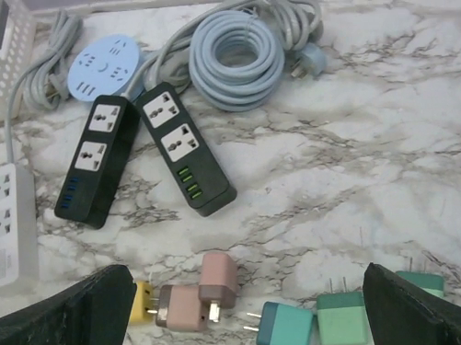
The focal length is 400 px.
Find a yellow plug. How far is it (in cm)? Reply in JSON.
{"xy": [144, 316], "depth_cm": 39.2}
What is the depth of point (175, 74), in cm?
48.0
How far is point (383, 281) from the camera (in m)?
0.125
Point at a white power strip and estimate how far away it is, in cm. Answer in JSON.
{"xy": [9, 238], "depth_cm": 45.3}
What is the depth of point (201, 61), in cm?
44.1
